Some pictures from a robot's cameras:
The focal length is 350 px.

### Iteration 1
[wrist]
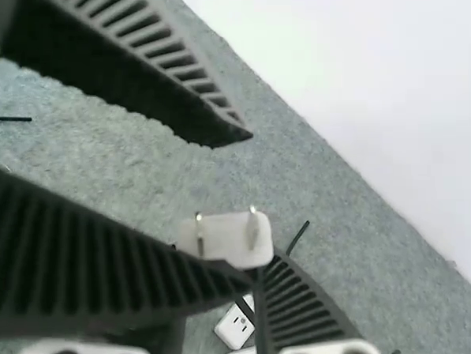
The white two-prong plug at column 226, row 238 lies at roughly 10 cm from the camera.
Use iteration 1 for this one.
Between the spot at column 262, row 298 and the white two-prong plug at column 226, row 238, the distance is 2 cm.

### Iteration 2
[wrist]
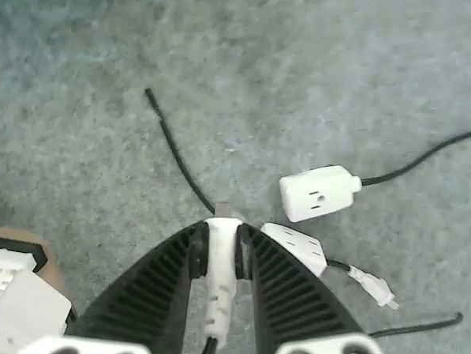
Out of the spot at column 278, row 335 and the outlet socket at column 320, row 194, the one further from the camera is the outlet socket at column 320, row 194.
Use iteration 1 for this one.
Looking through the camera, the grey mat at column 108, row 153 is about 42 cm away.

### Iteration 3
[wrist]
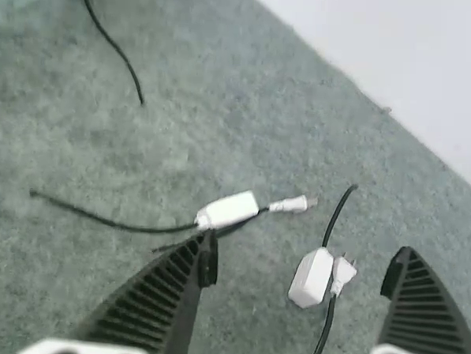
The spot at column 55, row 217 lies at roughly 27 cm from the camera.
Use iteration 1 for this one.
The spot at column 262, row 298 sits 10 cm from the camera.
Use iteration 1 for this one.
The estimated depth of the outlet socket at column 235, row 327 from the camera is 37 cm.
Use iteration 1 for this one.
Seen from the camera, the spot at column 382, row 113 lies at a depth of 49 cm.
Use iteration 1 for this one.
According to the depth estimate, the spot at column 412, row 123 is 47 cm from the camera.
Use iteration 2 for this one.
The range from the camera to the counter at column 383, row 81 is 26 cm.
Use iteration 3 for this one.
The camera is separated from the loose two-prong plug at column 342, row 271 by 37 cm.
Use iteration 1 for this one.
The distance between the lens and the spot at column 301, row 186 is 51 cm.
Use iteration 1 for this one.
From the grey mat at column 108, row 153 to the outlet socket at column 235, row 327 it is 24 cm.
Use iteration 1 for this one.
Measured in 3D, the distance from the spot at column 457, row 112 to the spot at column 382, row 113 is 9 cm.
